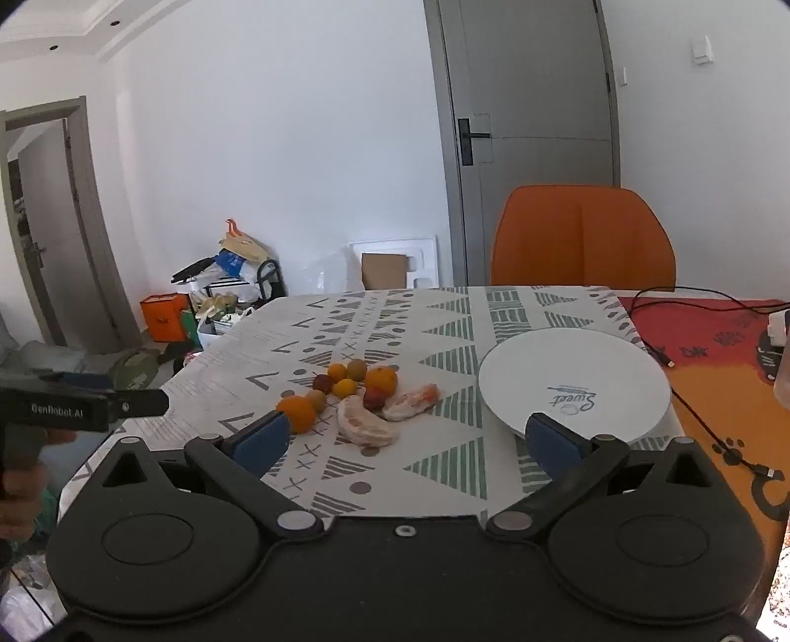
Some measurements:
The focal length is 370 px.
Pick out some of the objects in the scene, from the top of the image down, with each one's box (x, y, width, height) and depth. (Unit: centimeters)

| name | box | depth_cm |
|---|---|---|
| gray door | [438, 0, 177, 285] | 139.4 |
| orange chair | [491, 186, 185, 104] | 79.7 |
| blue plastic bag | [214, 249, 33, 29] | 190.4 |
| brown cardboard box | [361, 253, 47, 37] | 193.7 |
| orange box | [140, 293, 49, 50] | 222.8 |
| white round plate | [478, 328, 193, 114] | 38.0 |
| small yellow fruit | [347, 359, 20, 23] | 46.4 |
| orange fruit | [327, 363, 20, 20] | 46.2 |
| orange fruit | [365, 366, 33, 31] | 42.3 |
| small brown fruit | [312, 374, 23, 21] | 45.1 |
| orange fruit | [332, 378, 25, 21] | 43.6 |
| peeled pomelo segment | [382, 384, 58, 37] | 39.7 |
| small brown fruit | [363, 388, 25, 24] | 41.1 |
| small yellow fruit | [305, 390, 21, 24] | 41.8 |
| peeled pomelo segment | [337, 395, 62, 52] | 37.7 |
| orange fruit | [276, 396, 40, 38] | 38.3 |

